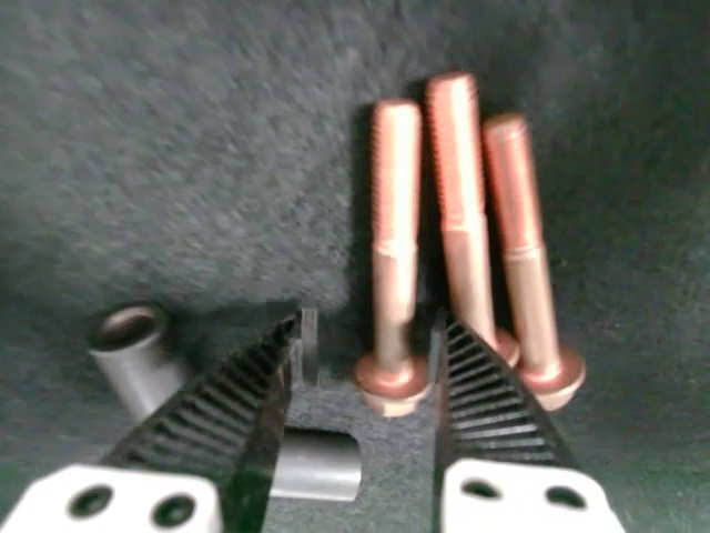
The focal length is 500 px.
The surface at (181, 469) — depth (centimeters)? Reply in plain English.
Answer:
The surface at (181, 469) sits 8.1 centimeters from the camera.
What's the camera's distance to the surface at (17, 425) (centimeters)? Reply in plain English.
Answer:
Relative to the camera, the surface at (17, 425) sits at a depth of 14.3 centimeters.
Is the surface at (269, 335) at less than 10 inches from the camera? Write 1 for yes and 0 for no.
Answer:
1
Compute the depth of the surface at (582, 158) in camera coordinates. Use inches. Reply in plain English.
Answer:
The surface at (582, 158) appears at a camera distance of 4.3 inches.
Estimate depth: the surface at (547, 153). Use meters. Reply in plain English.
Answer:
From the lens, the surface at (547, 153) is about 0.107 meters away.
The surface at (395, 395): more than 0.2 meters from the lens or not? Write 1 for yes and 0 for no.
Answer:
0
